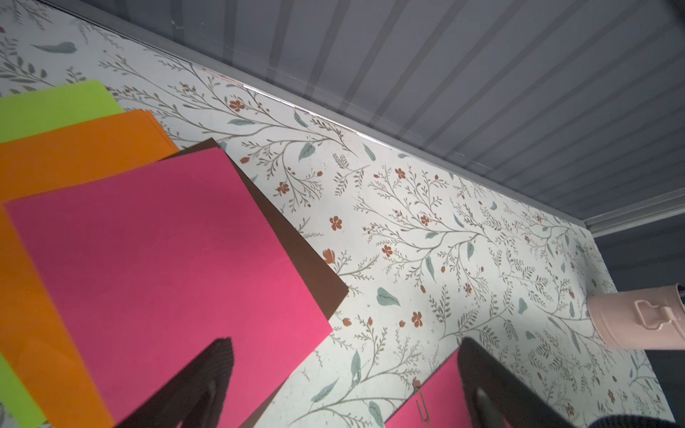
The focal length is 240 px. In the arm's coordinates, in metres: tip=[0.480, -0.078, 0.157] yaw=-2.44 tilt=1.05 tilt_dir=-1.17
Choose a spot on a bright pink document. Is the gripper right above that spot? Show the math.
Bright pink document: pixel (167, 271)
Going straight down, the gripper lands at: (268, 353)
Error right in the picture ~ -0.088 m
Error up in the picture ~ 0.054 m
Picture right, in the arm's axes = (cos(yaw), sin(yaw)) = (cos(-2.44), sin(-2.44)) = (-0.764, -0.645)
Picture up, in the arm's axes = (-sin(yaw), cos(yaw)) = (0.645, -0.764)
Move = error right * picture right + error up * picture up = -0.088 * (-0.764, -0.645) + 0.054 * (0.645, -0.764) = (0.102, 0.016) m
Target = tip + move = (0.480, -0.078) + (0.102, 0.016) = (0.582, -0.062) m
Distance to move = sqrt(0.102**2 + 0.016**2) = 0.103 m
Lined up (within 0.02 m)? 0.103 >= 0.02, so no
